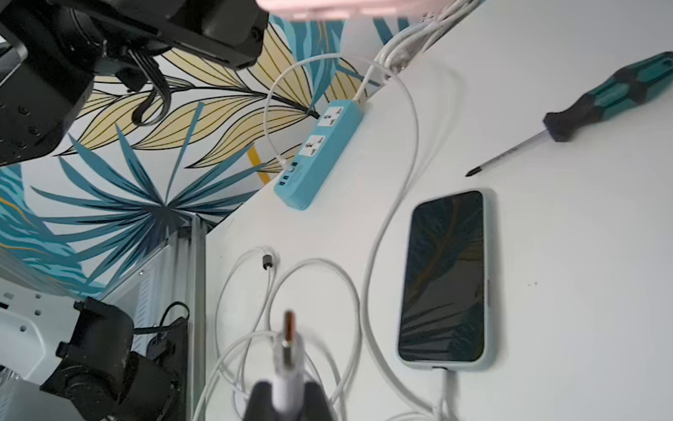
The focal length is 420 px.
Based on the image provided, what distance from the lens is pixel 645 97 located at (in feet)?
1.171

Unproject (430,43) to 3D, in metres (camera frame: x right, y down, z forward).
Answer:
(0.132, -0.226, 0.606)

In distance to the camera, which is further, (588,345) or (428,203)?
(428,203)

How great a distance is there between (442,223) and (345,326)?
129 millimetres

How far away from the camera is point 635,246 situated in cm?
31.5

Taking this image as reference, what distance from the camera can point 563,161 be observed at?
15.01 inches

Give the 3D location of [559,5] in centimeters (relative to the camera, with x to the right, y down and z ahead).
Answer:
(24.9, -21.9, 49.2)

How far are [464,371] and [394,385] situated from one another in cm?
5.5

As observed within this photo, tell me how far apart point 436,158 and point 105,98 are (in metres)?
0.479

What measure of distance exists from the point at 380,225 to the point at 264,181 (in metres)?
0.335

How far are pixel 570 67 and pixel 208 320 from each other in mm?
494

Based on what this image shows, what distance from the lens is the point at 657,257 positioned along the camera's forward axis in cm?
30.4

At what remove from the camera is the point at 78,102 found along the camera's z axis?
0.746 feet

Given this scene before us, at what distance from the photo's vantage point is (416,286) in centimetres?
38.6

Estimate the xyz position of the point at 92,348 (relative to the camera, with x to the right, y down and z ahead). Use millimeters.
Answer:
(-247, 129, 411)

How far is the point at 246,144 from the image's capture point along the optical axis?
69.2cm

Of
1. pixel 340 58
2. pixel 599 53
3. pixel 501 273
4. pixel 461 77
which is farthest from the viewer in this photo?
pixel 340 58

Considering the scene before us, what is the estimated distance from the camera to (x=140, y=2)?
160 mm

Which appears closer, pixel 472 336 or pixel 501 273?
pixel 472 336

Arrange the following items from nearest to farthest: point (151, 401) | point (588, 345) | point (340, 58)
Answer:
point (588, 345) < point (151, 401) < point (340, 58)

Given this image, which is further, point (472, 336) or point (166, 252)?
point (166, 252)

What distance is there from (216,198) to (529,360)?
0.557 meters

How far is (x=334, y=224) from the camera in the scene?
512mm
